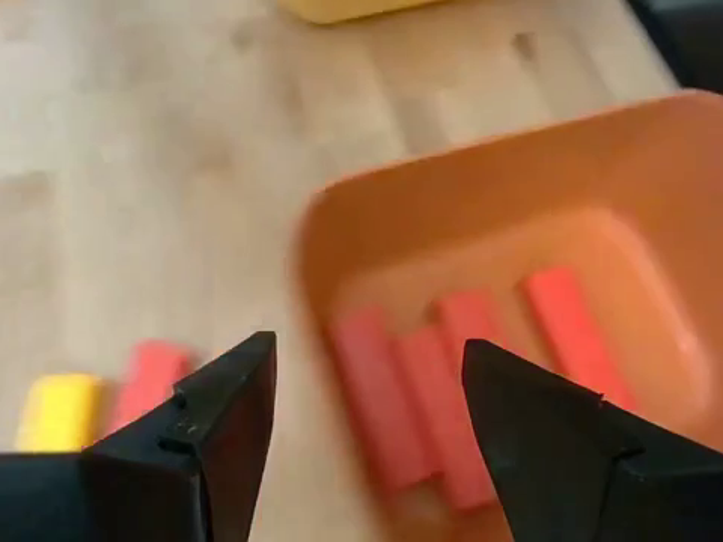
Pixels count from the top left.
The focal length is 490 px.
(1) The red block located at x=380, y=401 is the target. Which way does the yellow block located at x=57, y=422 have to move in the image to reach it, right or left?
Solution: right
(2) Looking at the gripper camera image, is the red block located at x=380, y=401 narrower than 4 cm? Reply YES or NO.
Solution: YES
